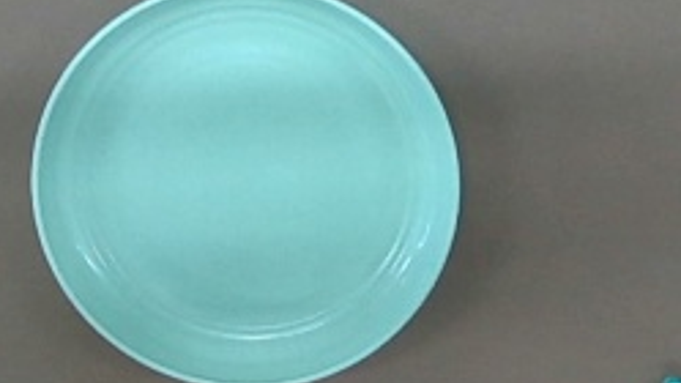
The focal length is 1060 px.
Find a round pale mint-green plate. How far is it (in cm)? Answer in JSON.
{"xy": [244, 184], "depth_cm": 51.2}
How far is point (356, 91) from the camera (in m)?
0.50
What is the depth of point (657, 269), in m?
0.53
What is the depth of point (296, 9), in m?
0.49
